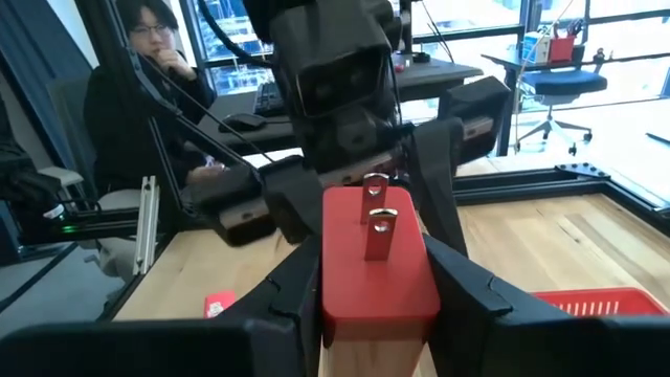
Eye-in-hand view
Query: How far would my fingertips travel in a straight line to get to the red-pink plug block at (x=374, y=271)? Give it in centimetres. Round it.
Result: About 3 cm straight-line.
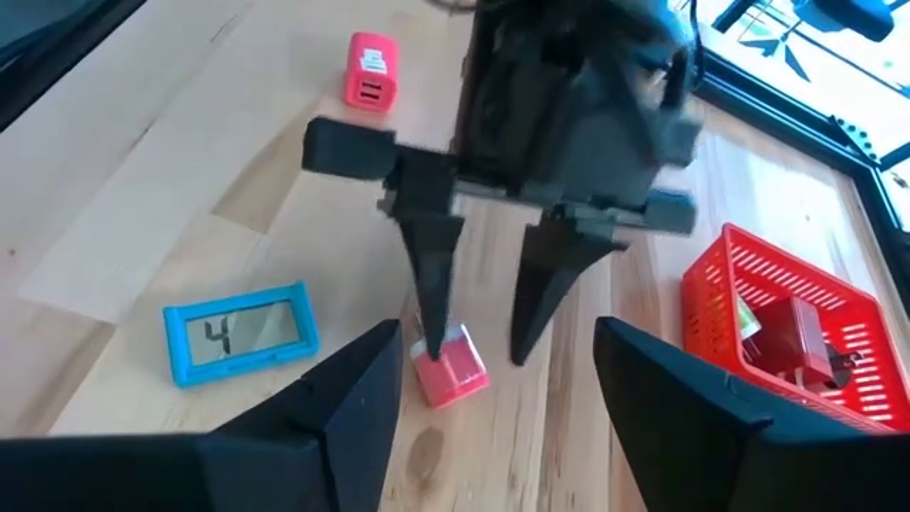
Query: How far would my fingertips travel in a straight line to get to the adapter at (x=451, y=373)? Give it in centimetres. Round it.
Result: About 13 cm straight-line.
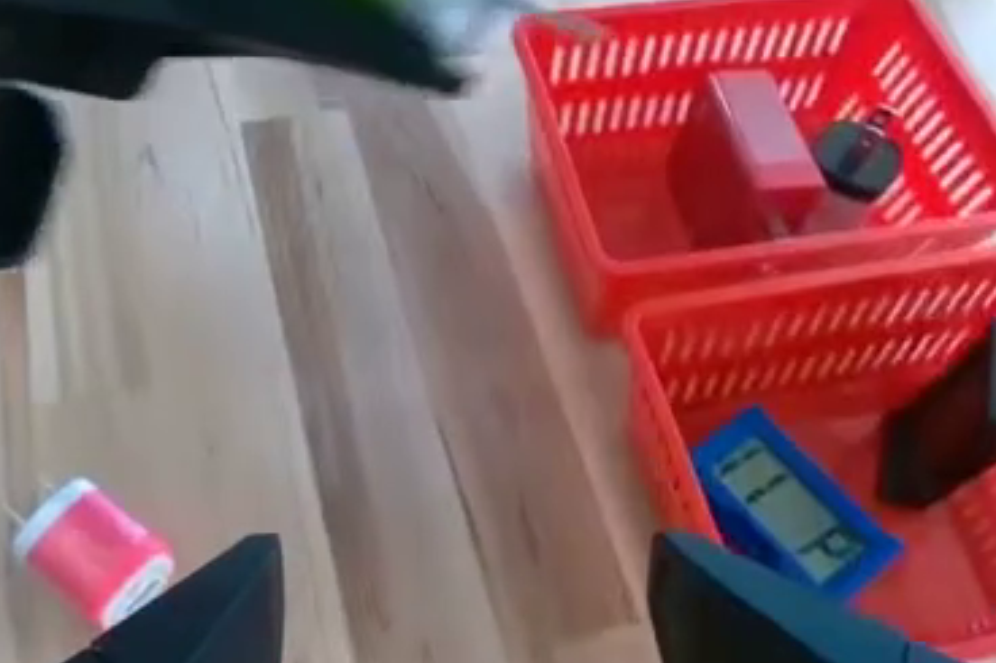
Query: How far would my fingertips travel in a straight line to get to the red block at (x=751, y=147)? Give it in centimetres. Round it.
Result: About 24 cm straight-line.
